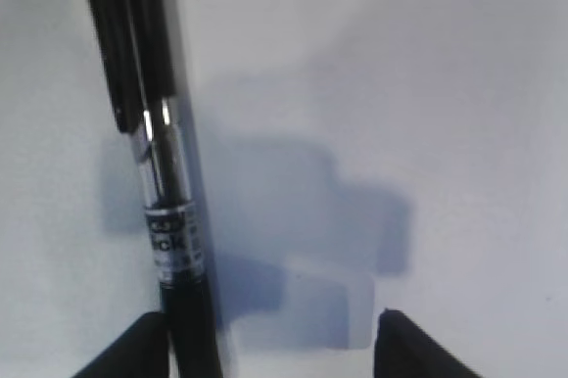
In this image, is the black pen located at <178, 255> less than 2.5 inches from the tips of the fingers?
yes

